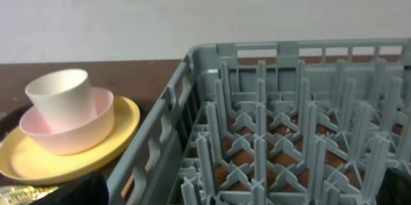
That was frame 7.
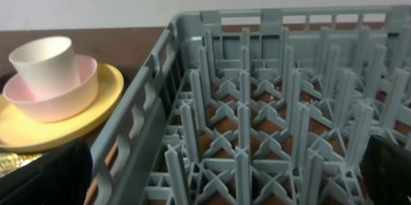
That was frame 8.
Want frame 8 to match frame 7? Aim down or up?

up

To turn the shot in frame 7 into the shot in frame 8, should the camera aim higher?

no

